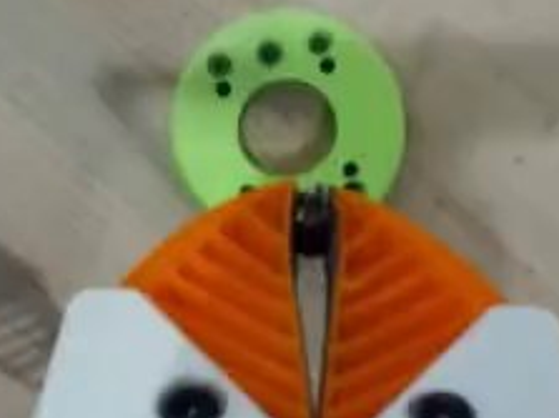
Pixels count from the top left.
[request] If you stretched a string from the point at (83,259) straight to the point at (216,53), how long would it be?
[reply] 10.2 centimeters.
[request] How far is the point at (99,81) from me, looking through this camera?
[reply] 35.5 centimeters.
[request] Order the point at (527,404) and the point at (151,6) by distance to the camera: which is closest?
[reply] The point at (527,404).
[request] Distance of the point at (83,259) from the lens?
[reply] 37.2 centimeters.
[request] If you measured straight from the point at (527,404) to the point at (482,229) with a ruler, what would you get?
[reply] 25.4 centimeters.
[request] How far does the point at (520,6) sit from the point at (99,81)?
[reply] 16.6 centimeters.
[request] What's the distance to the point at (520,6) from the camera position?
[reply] 35.0 centimeters.
